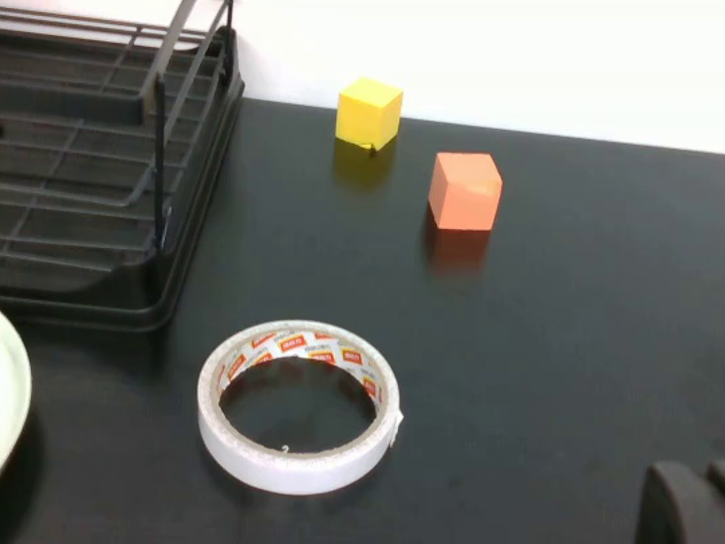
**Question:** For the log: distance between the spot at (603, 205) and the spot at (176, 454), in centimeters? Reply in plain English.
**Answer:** 39.3cm

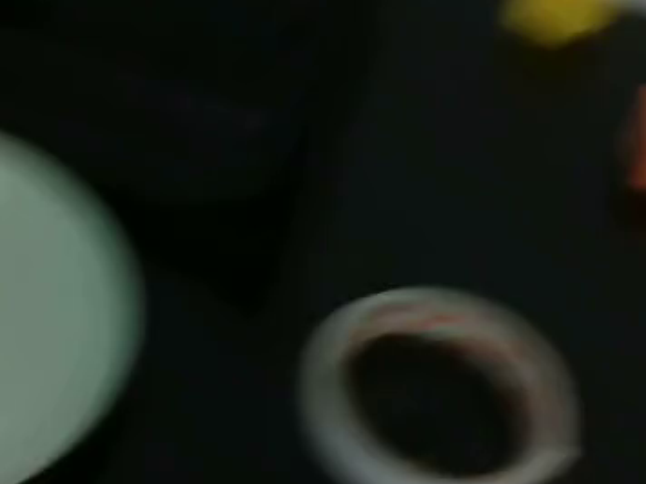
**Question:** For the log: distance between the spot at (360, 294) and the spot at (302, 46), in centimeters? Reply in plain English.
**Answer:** 14.8cm

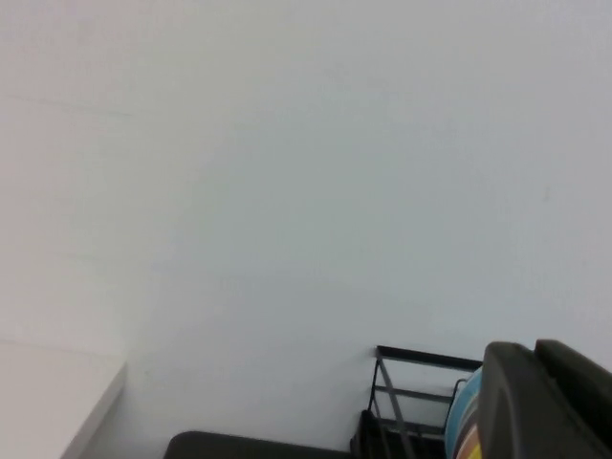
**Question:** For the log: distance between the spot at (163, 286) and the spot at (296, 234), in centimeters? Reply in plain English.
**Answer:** 17.9cm

